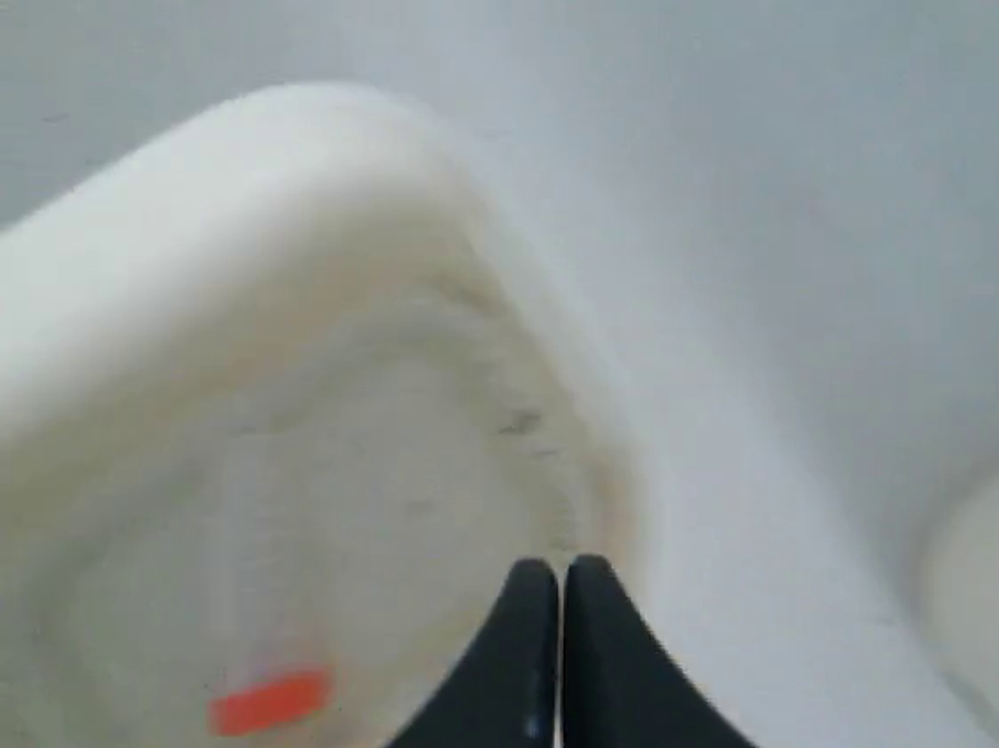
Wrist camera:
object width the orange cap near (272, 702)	1.5 centimetres
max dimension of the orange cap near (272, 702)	4.5 centimetres
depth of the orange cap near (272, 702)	32.6 centimetres
